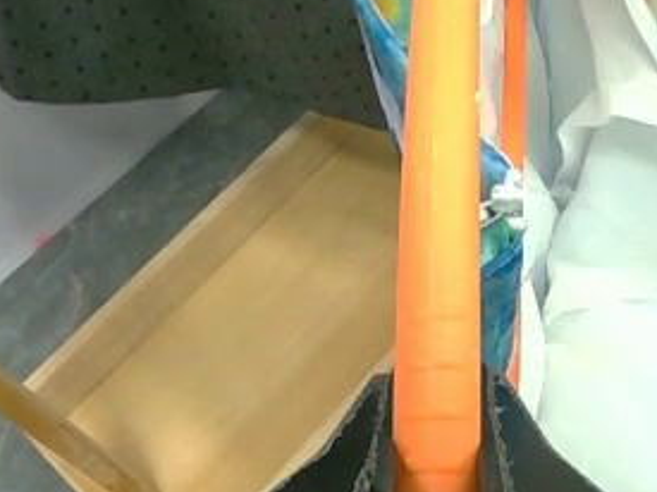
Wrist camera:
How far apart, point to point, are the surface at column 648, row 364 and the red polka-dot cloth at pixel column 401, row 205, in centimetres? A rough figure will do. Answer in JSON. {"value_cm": null}
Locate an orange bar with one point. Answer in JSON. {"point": [443, 173]}
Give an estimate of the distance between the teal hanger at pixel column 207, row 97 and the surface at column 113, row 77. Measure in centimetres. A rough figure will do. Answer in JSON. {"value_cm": null}
